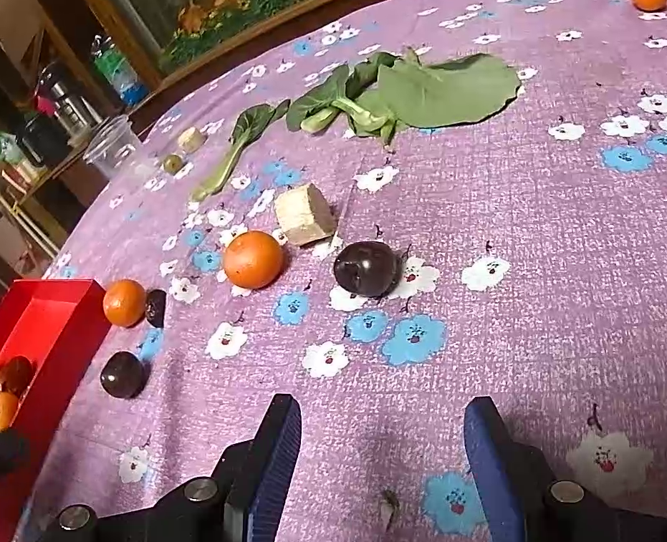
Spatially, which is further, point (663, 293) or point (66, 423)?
point (66, 423)

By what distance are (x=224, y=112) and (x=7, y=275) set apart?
11.956ft

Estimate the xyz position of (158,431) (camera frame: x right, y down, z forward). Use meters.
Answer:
(-0.094, 0.083, 0.208)

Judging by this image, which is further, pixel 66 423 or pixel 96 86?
pixel 96 86

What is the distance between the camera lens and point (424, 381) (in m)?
0.16

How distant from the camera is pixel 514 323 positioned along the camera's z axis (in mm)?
156

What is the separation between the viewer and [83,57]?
1.35 meters

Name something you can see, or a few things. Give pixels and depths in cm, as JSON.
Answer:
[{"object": "purple flowered tablecloth", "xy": [637, 256], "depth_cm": 14.5}]

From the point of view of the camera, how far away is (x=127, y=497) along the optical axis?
0.616 feet

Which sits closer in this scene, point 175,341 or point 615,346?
point 615,346

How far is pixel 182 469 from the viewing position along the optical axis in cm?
18.3

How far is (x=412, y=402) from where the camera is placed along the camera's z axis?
0.507 ft

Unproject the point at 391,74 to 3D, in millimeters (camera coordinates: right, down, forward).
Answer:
(41, -151, 310)

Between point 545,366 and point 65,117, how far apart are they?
204.7 cm

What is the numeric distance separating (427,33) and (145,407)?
1.451 feet

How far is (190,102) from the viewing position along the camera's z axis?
69.2cm

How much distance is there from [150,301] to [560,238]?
0.791 ft

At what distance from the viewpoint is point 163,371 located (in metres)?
0.24
